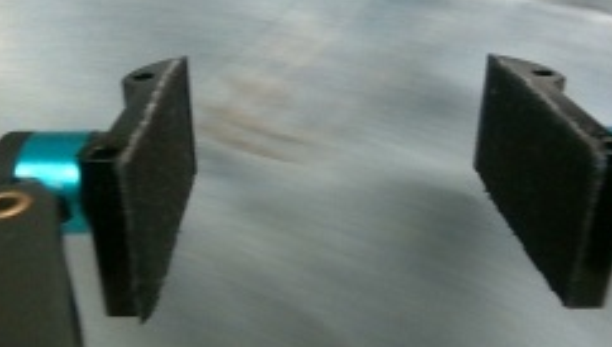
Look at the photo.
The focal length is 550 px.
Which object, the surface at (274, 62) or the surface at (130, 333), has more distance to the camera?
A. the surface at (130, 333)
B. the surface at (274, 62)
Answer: B. the surface at (274, 62)
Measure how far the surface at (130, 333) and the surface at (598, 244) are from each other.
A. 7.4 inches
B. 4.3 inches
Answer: B. 4.3 inches
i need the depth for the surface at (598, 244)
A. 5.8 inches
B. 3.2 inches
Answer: B. 3.2 inches
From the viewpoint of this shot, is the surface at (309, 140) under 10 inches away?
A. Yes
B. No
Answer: A. Yes
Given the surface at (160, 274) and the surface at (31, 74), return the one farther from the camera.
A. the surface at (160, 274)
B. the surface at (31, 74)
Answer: B. the surface at (31, 74)
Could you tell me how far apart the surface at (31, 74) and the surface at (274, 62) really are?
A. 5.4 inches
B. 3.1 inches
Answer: B. 3.1 inches
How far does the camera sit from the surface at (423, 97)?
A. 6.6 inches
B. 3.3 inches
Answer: A. 6.6 inches
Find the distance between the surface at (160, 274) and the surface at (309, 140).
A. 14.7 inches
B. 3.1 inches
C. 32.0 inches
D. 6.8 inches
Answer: B. 3.1 inches
